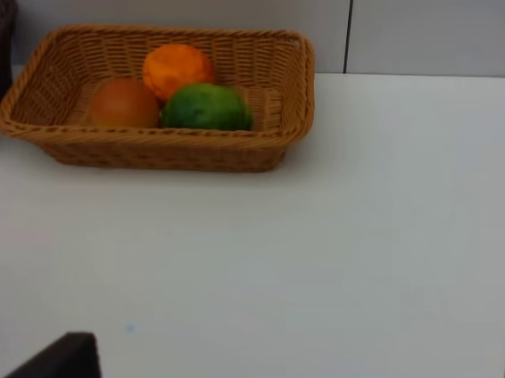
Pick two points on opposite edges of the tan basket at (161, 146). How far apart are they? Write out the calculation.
Real size ≈ 29.4 cm
Edges: (7, 93), (314, 102)
Size in the image = √((314 - 7)² + (102 - 93)²) = 307 px
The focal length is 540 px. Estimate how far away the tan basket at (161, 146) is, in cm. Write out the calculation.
Depth = focal length · real size / size in the image = 540 · 29.4 / 307 = 51.7 cm
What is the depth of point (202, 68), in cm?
58.4
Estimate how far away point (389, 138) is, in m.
0.594
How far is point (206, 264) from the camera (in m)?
0.477
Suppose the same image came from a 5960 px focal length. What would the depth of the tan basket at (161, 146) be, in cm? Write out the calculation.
Depth = focal length · real size / size in the image = 5960 · 29.4 / 307 = 570.8 cm
